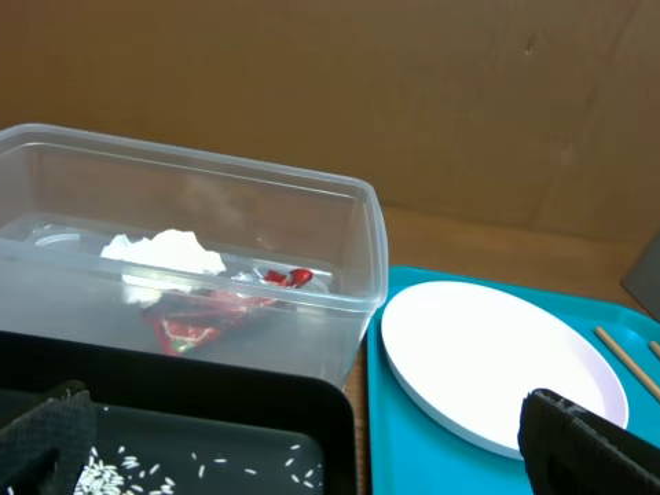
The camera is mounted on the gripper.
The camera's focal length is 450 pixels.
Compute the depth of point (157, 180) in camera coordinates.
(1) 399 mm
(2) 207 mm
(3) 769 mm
1
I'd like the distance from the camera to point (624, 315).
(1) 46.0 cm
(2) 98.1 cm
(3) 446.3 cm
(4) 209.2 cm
1
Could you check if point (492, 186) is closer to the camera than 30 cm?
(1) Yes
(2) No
2
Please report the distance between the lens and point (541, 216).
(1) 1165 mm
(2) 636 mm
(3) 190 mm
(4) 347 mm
2
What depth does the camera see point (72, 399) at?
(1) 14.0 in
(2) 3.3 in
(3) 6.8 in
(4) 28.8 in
2
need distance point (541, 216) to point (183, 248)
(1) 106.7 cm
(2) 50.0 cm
2
